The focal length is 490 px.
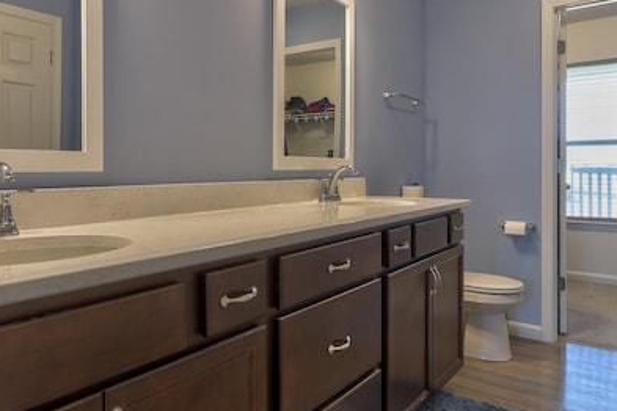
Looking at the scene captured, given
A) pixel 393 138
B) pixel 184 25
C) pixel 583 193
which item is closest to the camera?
pixel 184 25

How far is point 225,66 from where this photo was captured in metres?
1.77

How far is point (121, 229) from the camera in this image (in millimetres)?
1190

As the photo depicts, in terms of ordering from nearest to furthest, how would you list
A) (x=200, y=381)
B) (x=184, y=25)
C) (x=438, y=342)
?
(x=200, y=381) → (x=184, y=25) → (x=438, y=342)

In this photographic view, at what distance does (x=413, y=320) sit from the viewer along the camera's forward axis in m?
1.83

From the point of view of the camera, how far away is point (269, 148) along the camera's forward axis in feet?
6.55

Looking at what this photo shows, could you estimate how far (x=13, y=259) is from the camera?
1.02 metres

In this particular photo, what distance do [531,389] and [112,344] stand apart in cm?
221

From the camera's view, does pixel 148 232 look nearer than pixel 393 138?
Yes

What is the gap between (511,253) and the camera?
3160 mm

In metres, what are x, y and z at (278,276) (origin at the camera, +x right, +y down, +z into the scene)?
(-0.07, 0.17, 1.14)

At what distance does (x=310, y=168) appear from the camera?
2217mm

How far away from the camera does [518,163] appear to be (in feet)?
10.3

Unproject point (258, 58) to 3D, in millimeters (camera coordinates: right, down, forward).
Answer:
(-203, -577, 1925)

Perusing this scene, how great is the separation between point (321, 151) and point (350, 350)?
1.11 m

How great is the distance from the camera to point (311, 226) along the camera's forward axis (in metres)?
1.26

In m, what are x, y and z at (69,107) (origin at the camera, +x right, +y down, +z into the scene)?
(-0.65, -0.27, 1.28)

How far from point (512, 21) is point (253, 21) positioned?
6.36ft

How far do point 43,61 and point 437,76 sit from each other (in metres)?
2.68

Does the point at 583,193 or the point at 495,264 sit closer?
the point at 495,264

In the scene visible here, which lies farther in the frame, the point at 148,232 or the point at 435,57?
the point at 435,57

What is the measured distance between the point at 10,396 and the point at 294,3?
1884mm

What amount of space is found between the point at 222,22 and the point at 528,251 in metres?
2.32
